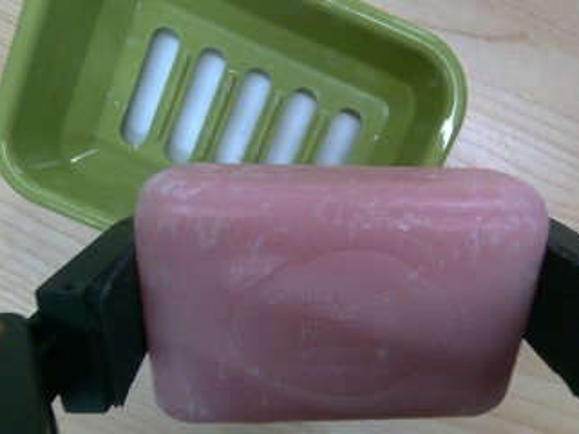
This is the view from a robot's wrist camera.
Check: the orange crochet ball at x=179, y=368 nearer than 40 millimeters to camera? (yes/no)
not visible
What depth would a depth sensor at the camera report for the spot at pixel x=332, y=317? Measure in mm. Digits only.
68
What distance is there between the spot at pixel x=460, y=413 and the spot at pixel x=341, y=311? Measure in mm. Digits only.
34
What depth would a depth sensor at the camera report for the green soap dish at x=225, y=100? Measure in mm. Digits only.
139
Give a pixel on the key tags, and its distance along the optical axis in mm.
not visible
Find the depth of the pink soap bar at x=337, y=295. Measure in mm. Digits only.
66
